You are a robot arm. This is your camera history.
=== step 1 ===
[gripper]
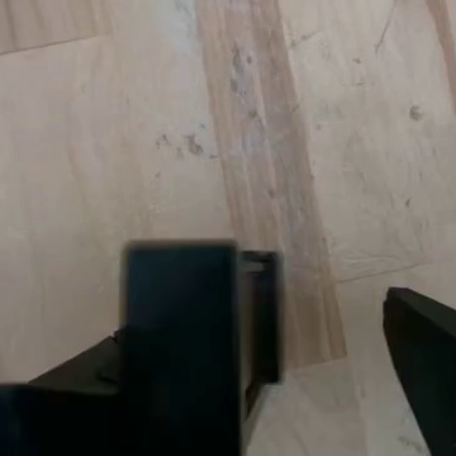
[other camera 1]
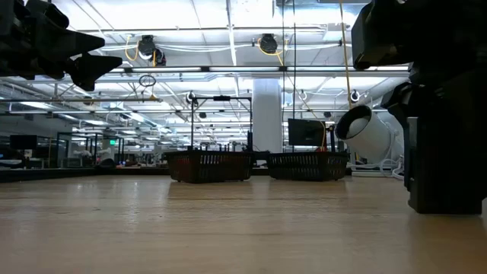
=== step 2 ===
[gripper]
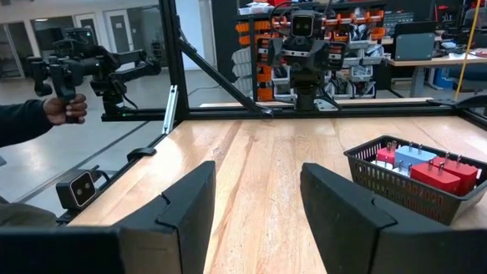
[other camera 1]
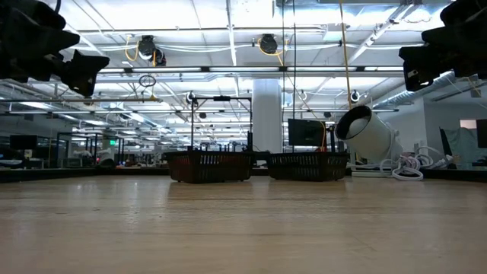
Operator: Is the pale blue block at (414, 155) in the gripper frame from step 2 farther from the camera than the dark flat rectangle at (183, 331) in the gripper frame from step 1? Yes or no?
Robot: yes
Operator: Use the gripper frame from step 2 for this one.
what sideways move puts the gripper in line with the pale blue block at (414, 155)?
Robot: 25.6cm to the right
